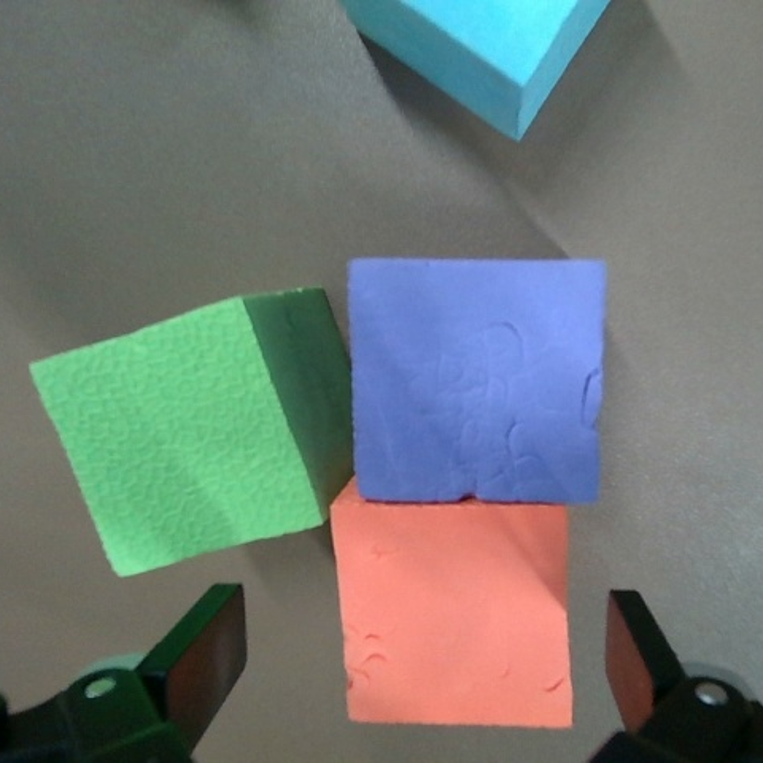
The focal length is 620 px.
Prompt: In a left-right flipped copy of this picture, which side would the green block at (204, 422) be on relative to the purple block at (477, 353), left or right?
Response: right

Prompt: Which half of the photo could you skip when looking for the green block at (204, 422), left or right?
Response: right

